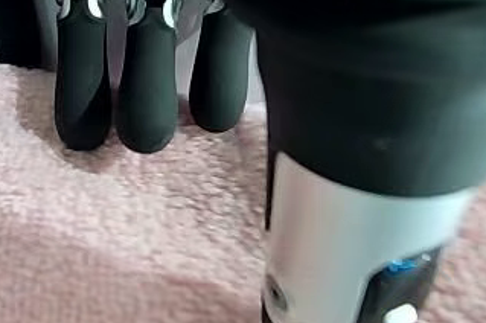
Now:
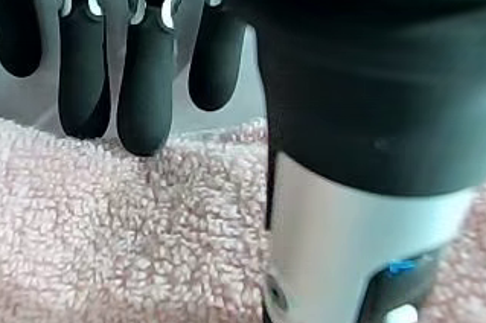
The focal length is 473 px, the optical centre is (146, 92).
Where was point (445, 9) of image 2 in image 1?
on the gripper
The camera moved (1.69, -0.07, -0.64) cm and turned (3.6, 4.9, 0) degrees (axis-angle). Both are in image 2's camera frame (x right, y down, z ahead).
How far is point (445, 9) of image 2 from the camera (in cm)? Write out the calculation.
Match in image 1: it moves with the camera, so can't triangulate
Estimated depth ≈ 5.0 cm
